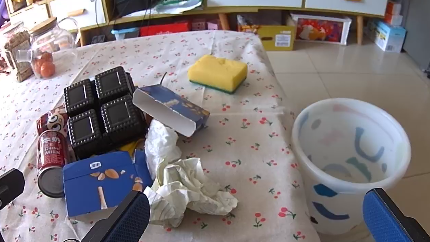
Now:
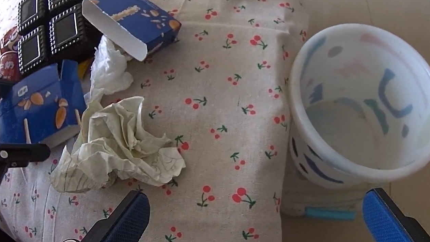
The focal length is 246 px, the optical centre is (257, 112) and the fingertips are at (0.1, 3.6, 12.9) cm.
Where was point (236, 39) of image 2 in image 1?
[249, 121]
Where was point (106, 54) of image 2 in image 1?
[163, 131]
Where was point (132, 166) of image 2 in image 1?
[205, 197]
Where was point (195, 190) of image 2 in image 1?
[249, 217]
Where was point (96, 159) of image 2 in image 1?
[176, 195]
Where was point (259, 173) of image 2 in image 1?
[292, 196]
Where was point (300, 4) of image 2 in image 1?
[284, 95]
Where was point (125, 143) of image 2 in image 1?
[194, 185]
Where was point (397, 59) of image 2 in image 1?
[363, 118]
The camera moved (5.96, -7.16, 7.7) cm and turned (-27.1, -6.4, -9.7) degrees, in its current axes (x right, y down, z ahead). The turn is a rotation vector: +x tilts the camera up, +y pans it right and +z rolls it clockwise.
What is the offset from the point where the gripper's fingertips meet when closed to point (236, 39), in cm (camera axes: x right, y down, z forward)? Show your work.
In image 1: (249, 121)
Lens distortion: small
Without the rotation = (249, 121) rotated by (27.1, 6.4, 9.7) degrees = (287, -2)
Parallax in x = 287 - 236 = 51 px
Pixels from centre = 287 - 257 = 30 px
Depth = (focal length · move right - pixels from centre · move ahead) / parallax = (246 · 5.96 - 30 · 7.7) / 51 = (1466.16 - 231) / 51 = 1235.16 / 51 = 24.2 cm
Right of the camera ≈ -2.1 cm
Down from the camera ≈ -7.5 cm
Offset = (right, down, depth) - fingertips = (-2.1, -7.5, 24.2) - (0.1, 3.6, 12.9) = (-2.2, -11.1, 11.3) cm
Would closing now pinch that exact spot? no
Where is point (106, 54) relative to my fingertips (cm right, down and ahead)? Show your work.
In image 1: (163, 131)
Lens distortion: too large to triangulate
Depth by eye ≈ 18.0 cm
Right of the camera ≈ -13.1 cm
Down from the camera ≈ -5.1 cm
Offset = (right, down, depth) - fingertips = (-13.1, -5.1, 18.0) - (0.1, 3.6, 12.9) = (-13.2, -8.7, 5.1) cm
Would closing now pinch that exact spot? no
